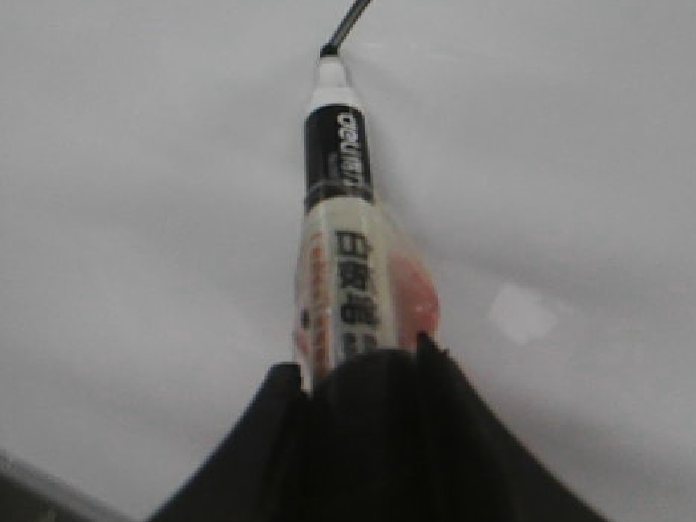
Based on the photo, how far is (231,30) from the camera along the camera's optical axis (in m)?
0.216

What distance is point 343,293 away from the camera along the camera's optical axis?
0.134 meters

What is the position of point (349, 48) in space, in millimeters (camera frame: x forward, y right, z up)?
(203, 0, 60)

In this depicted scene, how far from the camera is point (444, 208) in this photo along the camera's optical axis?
195mm

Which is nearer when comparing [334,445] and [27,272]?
[334,445]

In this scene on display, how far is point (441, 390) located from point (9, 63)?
0.666 feet

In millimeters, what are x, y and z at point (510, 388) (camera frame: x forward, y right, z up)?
(201, 44, -34)

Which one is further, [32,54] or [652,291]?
[32,54]

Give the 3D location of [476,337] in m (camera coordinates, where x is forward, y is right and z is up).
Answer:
(0.204, 0.035, -0.021)

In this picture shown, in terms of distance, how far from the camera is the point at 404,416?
96mm

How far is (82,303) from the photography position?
241 mm

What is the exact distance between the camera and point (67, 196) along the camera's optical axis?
241mm

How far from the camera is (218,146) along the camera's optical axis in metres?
0.220

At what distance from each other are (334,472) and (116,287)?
0.564 feet

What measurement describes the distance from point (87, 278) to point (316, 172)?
11.6 centimetres

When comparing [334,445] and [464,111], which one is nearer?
[334,445]

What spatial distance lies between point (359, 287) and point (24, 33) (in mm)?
166

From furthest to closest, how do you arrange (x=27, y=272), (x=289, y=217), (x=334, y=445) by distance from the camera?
(x=27, y=272) → (x=289, y=217) → (x=334, y=445)

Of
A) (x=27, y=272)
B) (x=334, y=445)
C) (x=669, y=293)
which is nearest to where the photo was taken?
(x=334, y=445)

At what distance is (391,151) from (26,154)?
0.126 m

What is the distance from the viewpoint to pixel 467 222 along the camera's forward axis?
194 millimetres

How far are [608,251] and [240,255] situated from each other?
0.350 ft

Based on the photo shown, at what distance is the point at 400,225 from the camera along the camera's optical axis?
20.1 centimetres
